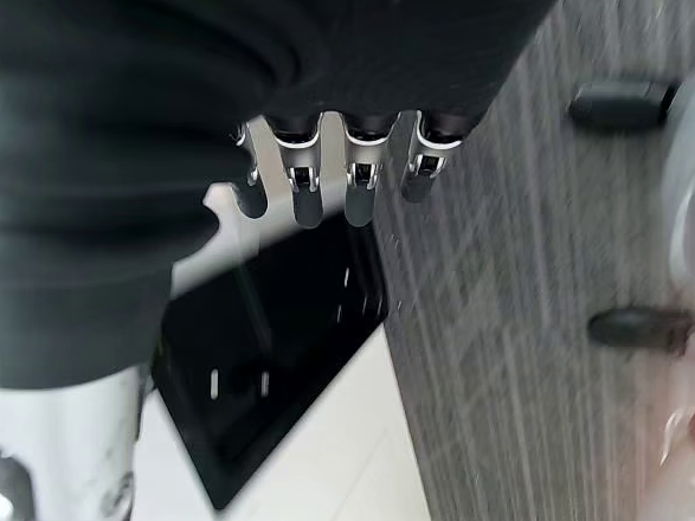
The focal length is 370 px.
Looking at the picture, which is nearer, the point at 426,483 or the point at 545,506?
the point at 545,506

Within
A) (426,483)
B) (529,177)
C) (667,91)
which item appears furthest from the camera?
(426,483)

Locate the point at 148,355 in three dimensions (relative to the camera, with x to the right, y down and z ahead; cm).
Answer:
(-3.5, 1.7, 6.4)

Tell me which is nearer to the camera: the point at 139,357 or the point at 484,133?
the point at 139,357

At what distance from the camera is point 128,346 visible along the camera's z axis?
60mm

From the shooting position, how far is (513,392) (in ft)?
2.733

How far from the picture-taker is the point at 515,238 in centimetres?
70.5

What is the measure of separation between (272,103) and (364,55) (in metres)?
0.020

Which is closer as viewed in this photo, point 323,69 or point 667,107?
point 323,69

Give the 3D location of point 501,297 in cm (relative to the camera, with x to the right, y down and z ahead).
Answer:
(30.6, 7.7, 76.1)

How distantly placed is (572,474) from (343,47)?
1055 millimetres

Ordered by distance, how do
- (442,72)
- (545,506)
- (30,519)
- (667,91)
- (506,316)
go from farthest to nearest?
(545,506), (506,316), (667,91), (442,72), (30,519)

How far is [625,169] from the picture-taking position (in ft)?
1.922

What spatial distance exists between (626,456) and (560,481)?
0.168m

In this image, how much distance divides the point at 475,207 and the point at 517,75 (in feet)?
0.728

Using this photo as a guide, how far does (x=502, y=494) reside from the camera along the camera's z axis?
3.159 ft

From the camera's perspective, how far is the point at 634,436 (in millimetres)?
736

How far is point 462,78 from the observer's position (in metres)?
0.078

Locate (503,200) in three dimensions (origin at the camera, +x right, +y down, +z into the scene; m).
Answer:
(0.278, -0.105, 0.689)

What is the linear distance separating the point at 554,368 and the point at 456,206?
0.380m

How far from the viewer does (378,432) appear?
2.728ft

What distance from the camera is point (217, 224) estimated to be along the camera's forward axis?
0.224 feet

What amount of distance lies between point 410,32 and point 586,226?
0.689 metres
